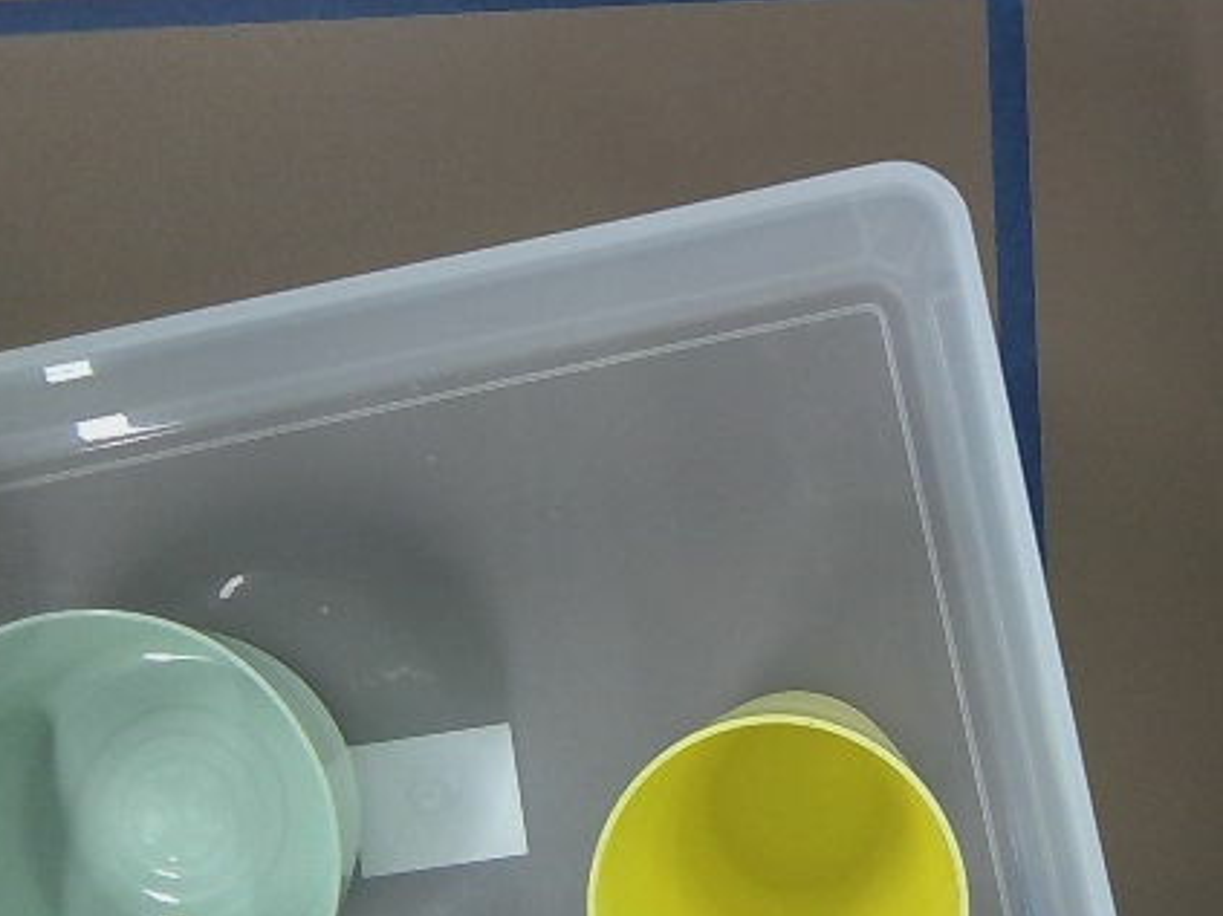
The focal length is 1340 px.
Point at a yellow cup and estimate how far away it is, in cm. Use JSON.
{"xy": [784, 894], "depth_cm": 34.3}
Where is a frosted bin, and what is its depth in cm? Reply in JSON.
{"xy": [611, 536], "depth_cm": 35.8}
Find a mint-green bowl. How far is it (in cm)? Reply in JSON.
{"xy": [99, 839], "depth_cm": 35.0}
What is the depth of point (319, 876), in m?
0.35
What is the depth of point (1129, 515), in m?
0.36
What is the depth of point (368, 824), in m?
0.36
